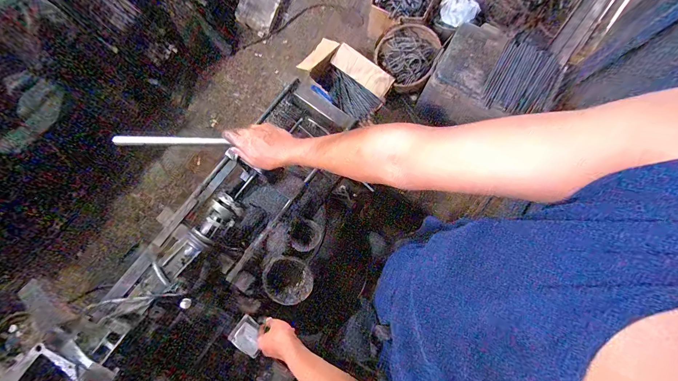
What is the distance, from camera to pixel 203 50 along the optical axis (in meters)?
1.417

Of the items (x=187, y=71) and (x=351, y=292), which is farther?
(x=187, y=71)

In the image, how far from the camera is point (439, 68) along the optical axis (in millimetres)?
1204

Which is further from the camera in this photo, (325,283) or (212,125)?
(212,125)

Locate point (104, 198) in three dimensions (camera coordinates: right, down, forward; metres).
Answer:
(-1.079, 0.038, 1.323)

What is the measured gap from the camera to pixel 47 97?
1072 mm

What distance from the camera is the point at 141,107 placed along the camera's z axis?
4.224 feet

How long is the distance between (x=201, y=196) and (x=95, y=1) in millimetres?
937

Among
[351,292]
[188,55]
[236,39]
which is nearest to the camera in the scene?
[351,292]

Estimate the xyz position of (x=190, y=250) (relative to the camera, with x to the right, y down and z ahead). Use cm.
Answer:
(-33.2, 13.3, 63.9)

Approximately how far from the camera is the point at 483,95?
121.2 centimetres

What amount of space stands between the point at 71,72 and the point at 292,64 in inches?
38.48

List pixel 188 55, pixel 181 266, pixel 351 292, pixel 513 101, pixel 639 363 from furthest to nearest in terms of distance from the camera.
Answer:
pixel 188 55 → pixel 513 101 → pixel 351 292 → pixel 181 266 → pixel 639 363

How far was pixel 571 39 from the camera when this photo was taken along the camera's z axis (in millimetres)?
1772

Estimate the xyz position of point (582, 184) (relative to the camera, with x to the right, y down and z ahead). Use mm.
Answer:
(196, -5, 231)

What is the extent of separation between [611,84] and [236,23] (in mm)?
1756

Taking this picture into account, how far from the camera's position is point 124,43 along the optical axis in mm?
1193

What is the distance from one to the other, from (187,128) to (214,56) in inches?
15.39

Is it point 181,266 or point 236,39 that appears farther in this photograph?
point 236,39

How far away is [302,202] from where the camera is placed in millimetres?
744

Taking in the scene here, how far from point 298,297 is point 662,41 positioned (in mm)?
1536

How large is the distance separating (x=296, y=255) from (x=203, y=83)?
1.129 meters

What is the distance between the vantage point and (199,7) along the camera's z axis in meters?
1.362
